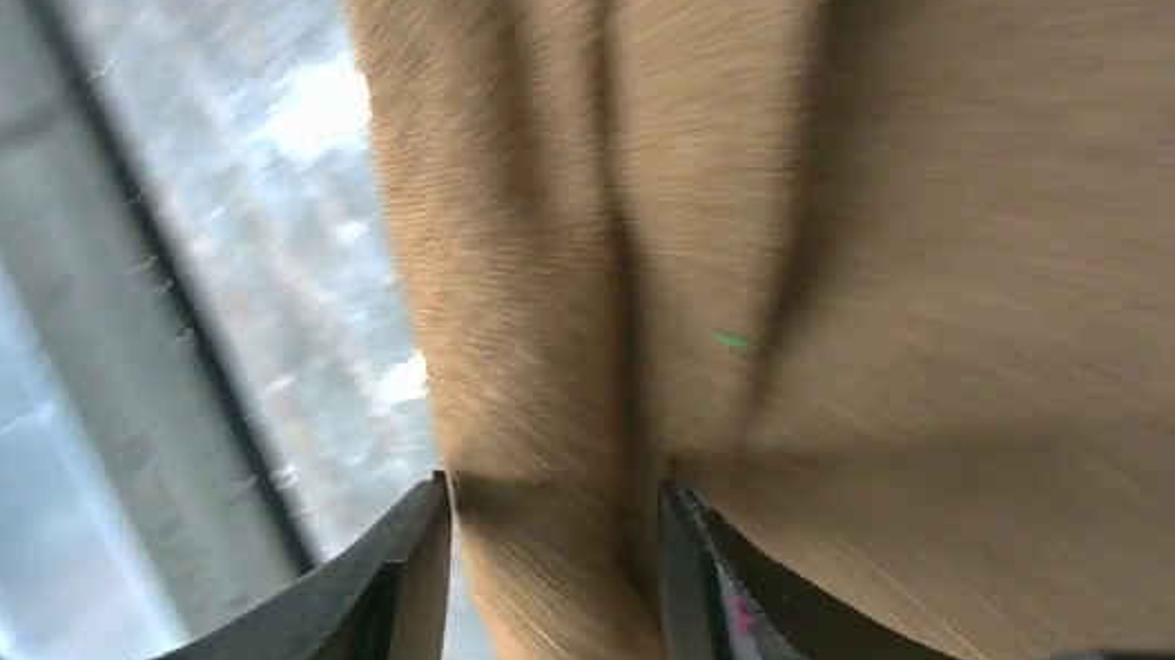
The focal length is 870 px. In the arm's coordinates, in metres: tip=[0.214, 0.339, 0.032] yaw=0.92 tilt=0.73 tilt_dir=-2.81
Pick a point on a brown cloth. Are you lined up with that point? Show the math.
Brown cloth: at (832, 181)
Going straight down, the gripper lands at: (553, 505)
Gap right in the picture ~ 0.032 m
Gap up in the picture ~ 0.056 m
Picture right, in the arm's axes = (cos(yaw), sin(yaw)) = (cos(0.92), sin(0.92)) = (0.606, 0.796)
Picture up, in the arm's axes = (-sin(yaw), cos(yaw)) = (-0.796, 0.606)
Move = gap right * picture right + gap up * picture up = 0.032 * (0.606, 0.796) + 0.056 * (-0.796, 0.606) = (-0.025, 0.059) m
Target = tip + move = (0.214, 0.339) + (-0.025, 0.059) = (0.189, 0.398) m
Length of the move = sqrt((-0.025)**2 + 0.059**2) = 0.064 m
Lined up (within 0.02 m)? 0.064 >= 0.02, so no
